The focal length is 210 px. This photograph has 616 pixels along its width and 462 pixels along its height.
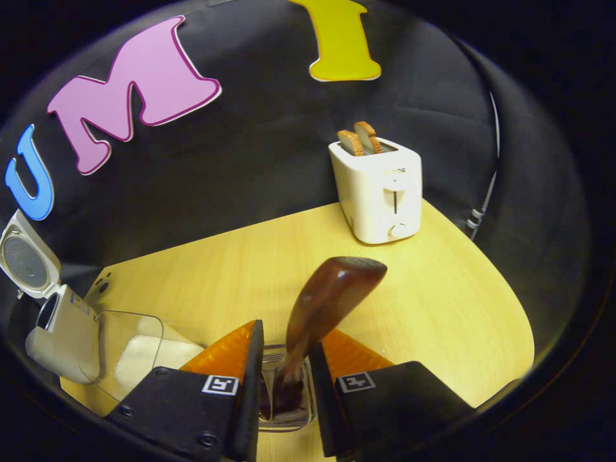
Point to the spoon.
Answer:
[322, 314]

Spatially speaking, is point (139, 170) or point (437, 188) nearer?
point (139, 170)

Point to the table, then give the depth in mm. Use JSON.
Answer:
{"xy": [441, 308], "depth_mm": 221}

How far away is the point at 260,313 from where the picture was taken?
0.928ft

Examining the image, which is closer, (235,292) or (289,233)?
(235,292)

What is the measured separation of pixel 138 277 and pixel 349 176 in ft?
1.923

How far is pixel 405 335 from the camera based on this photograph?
0.681 ft

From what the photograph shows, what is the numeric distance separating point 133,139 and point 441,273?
22.94 inches

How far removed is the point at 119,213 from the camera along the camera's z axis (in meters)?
0.343

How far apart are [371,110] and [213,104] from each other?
0.314 metres

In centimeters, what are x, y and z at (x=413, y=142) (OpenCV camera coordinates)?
(26.0, -23.5, 40.4)

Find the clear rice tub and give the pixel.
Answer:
(136, 350)

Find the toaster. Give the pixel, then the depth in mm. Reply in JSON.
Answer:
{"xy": [379, 192], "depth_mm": 278}

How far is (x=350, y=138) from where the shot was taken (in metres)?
0.304

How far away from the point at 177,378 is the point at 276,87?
41.8cm

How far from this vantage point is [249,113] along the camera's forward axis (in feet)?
0.976

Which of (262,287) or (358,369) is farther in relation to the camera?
(262,287)

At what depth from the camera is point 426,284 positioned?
262 millimetres

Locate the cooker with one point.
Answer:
(59, 330)

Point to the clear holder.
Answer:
(283, 410)

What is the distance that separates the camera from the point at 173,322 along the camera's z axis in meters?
0.282

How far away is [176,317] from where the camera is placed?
0.959ft

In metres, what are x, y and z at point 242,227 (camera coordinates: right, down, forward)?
(-0.161, -0.011, 0.494)
